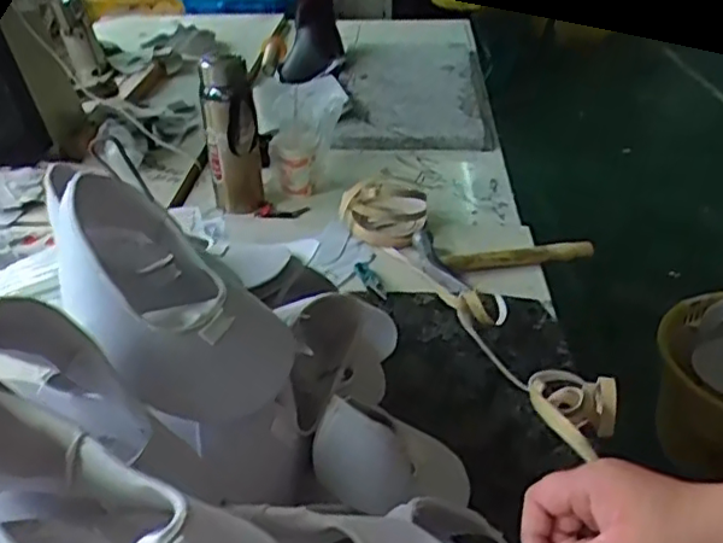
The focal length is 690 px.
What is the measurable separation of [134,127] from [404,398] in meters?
0.72

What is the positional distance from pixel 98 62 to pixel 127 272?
105.7 centimetres

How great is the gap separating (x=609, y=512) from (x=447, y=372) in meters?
0.34

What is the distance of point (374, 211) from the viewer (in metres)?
0.97

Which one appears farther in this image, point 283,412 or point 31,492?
point 283,412

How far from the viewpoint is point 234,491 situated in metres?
0.46

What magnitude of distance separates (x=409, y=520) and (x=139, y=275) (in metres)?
0.26

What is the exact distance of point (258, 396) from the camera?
47.5 centimetres

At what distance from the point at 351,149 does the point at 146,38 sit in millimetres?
718

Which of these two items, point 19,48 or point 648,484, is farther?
point 19,48

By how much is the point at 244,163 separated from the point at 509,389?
0.53 m

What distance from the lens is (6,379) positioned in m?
0.47

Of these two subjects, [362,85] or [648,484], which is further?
[362,85]

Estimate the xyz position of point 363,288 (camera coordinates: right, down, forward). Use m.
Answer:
(0.002, 0.021, 0.838)

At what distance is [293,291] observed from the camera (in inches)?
24.81

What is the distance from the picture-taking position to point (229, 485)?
455 millimetres

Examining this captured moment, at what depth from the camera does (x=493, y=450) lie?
0.63m

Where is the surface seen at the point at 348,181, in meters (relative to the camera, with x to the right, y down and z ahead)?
(-0.024, -0.168, 1.298)

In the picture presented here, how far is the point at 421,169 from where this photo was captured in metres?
1.19

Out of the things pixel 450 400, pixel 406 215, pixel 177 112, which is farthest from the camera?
pixel 177 112

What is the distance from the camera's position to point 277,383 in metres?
0.49

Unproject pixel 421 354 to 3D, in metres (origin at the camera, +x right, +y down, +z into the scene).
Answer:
(0.065, 0.090, 0.753)

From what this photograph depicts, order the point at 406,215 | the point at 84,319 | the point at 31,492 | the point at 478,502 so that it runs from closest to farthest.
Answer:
the point at 31,492 < the point at 84,319 < the point at 478,502 < the point at 406,215
